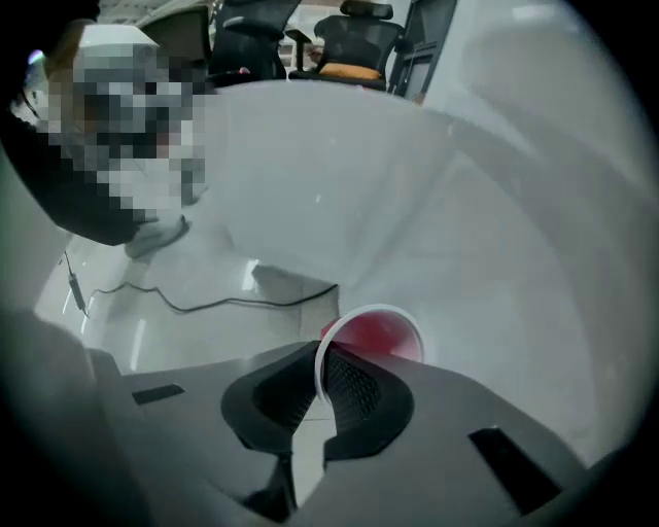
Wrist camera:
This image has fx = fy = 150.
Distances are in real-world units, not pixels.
d(the point at (217, 215), the point at (299, 278)): 0.420 m
estimated 3D distance, the point at (278, 269) to the point at (209, 342): 0.254 m
sensor-to-point at (210, 195) distance: 0.581 m
depth to the point at (209, 342): 0.287 m
the point at (210, 195) ↔ the point at (207, 206) distance: 0.093 m
the point at (268, 318) distance to camera: 0.346 m
